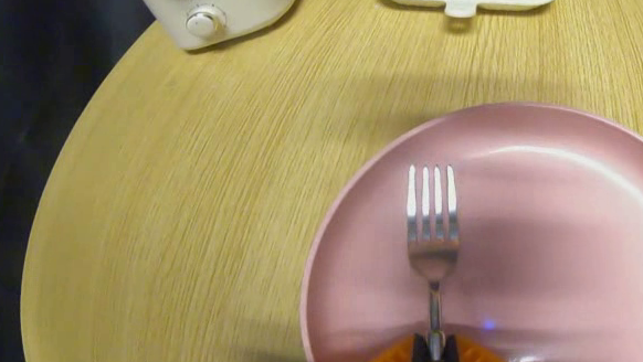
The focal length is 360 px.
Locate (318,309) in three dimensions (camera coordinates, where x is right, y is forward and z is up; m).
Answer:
(-0.004, 0.158, -0.067)

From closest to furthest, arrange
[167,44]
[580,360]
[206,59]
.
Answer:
[580,360], [206,59], [167,44]

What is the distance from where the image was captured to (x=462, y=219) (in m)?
0.174

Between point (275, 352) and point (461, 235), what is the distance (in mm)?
127

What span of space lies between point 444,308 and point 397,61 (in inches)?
7.74

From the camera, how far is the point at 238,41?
333mm

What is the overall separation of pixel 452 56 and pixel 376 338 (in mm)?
217

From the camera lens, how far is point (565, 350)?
12.5cm

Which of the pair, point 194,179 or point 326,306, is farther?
point 194,179

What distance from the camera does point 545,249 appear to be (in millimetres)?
150

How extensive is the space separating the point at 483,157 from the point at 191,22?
27.4 cm

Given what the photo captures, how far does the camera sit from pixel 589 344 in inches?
4.73

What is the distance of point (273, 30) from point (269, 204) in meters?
0.206

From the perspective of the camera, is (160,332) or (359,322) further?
(160,332)

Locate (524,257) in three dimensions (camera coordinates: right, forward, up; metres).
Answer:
(0.097, 0.153, -0.044)

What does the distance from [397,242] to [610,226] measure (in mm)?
113

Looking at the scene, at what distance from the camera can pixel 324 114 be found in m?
0.247

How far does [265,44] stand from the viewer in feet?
1.028

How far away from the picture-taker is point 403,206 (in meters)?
0.183

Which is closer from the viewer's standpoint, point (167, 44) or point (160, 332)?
point (160, 332)

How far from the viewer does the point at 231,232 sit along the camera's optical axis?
0.745 ft

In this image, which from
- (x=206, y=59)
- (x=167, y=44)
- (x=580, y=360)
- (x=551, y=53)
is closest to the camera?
(x=580, y=360)

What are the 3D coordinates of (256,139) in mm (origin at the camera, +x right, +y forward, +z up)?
(-47, 256, 33)
